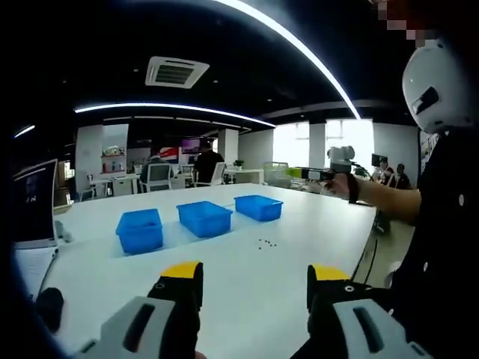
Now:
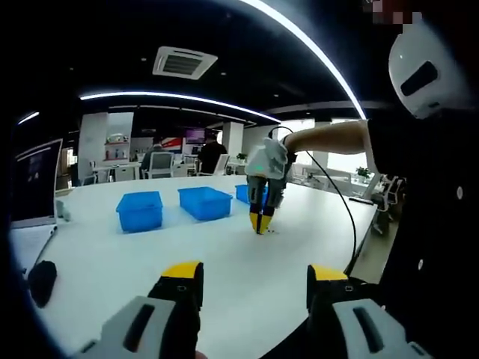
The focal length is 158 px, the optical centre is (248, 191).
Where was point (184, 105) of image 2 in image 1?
[178, 114]
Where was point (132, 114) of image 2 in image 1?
[126, 125]
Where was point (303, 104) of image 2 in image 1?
[297, 107]
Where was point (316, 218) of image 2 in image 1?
[317, 226]
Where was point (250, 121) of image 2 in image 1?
[245, 127]
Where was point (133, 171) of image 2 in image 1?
[131, 183]
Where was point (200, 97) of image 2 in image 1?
[193, 106]
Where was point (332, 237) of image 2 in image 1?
[334, 246]
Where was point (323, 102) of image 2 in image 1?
[317, 104]
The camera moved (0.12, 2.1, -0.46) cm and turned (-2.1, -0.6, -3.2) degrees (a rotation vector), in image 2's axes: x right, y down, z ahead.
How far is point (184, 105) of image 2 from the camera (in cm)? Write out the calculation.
Match in image 1: (178, 114)
Lens distortion: too large to triangulate
Depth ≈ 363.5 cm
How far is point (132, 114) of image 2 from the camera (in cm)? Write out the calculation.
Match in image 1: (126, 125)
Lens distortion: too large to triangulate
Depth ≈ 270.7 cm
